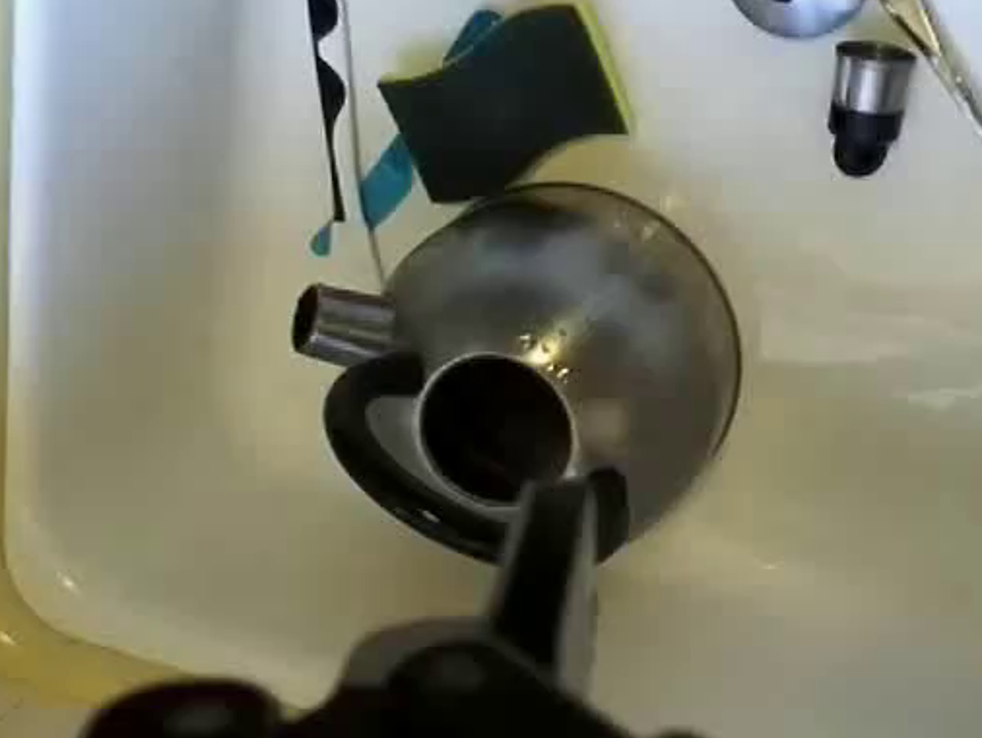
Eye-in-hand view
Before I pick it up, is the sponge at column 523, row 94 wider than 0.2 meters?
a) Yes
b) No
b
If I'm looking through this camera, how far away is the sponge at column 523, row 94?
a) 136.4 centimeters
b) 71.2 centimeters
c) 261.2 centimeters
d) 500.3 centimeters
b
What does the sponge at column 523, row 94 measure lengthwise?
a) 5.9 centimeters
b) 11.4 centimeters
b
